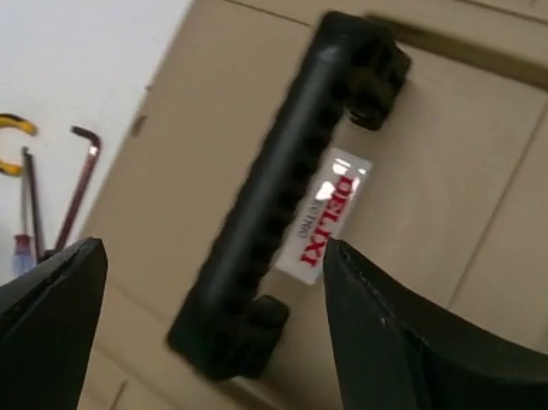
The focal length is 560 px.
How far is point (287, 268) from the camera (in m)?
0.243
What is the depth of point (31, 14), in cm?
64.0
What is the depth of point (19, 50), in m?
0.639
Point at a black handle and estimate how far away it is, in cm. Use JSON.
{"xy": [226, 331], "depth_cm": 19.6}
